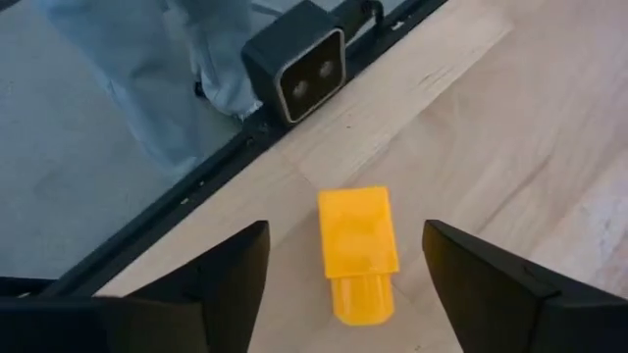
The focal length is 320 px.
Is the surface at (493, 308) less than 10 cm out from the lens? Answer yes or no.
Answer: yes
Less than 7 cm from the camera: is that where the yellow brick near (357, 249) is? Answer yes or no.
Answer: no
What's the distance from my viewpoint to the surface at (63, 222)?
Answer: about 94 cm
